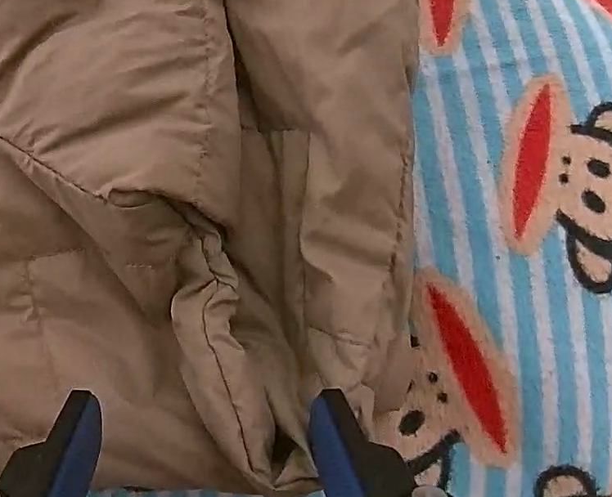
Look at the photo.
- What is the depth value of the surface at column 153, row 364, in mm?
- Roughly 131 millimeters.
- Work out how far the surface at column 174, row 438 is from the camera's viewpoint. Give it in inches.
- Roughly 4.9 inches.
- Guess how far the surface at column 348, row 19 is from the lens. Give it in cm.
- Roughly 12.9 centimeters.
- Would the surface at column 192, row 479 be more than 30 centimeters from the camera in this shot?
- No.
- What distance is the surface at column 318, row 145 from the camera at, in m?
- Roughly 0.131 meters.
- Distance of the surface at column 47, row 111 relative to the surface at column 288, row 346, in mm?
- Roughly 92 millimeters.
